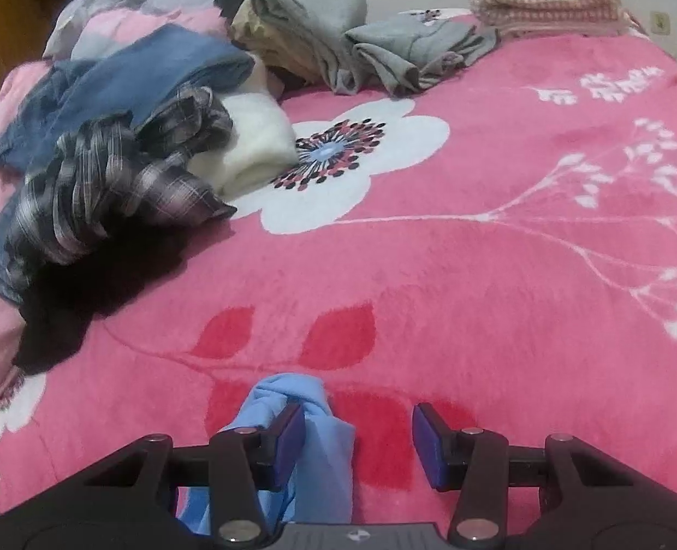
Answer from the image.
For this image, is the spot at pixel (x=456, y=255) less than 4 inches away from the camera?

no

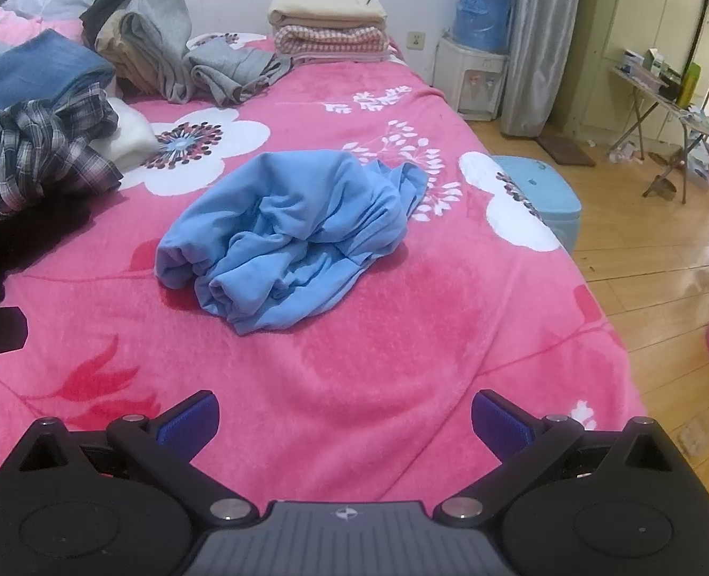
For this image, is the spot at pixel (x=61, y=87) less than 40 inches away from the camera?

yes

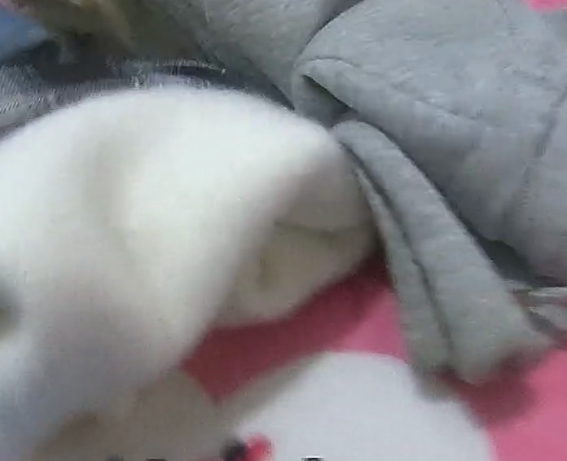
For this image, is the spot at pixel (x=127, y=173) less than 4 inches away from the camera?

no

